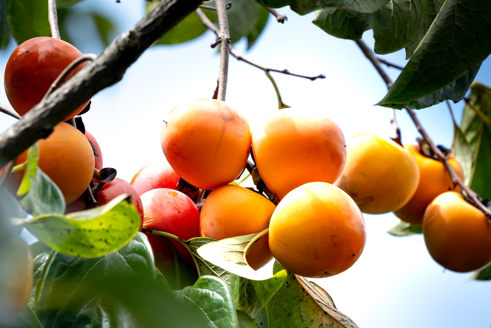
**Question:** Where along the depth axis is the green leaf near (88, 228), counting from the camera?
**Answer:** Roughly 43.2 centimeters

